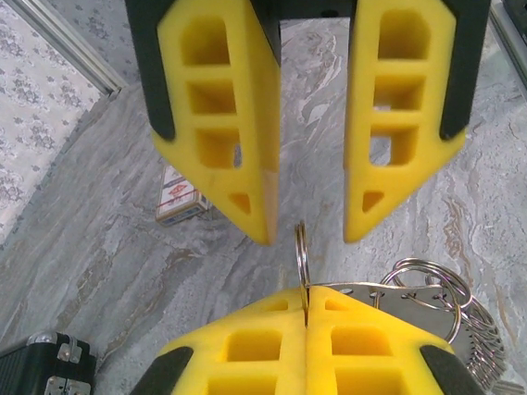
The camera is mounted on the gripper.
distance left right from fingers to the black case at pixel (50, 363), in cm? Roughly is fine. left: 21
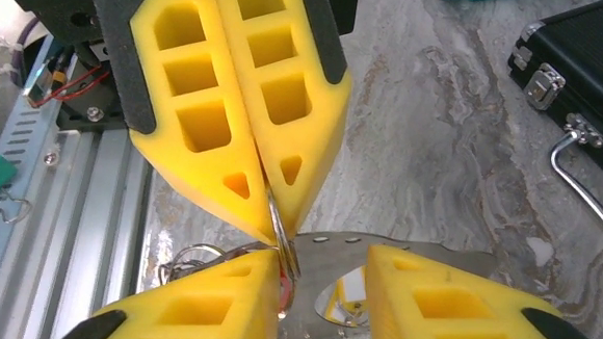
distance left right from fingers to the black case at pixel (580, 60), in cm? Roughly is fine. right: 22
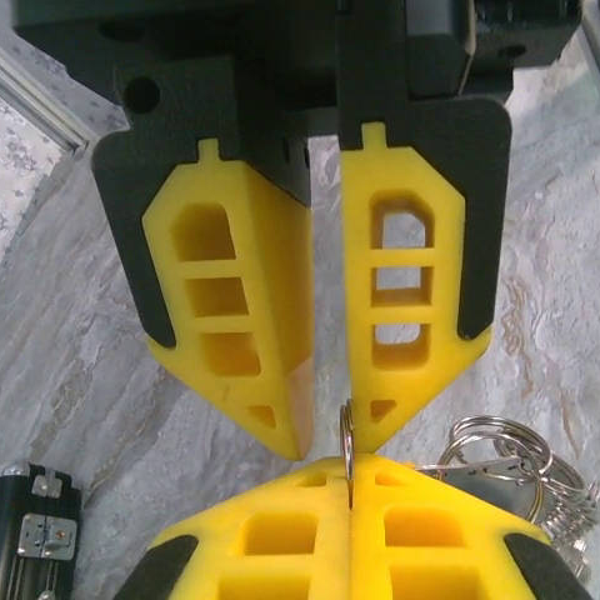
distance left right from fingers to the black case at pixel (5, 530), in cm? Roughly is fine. left: 22
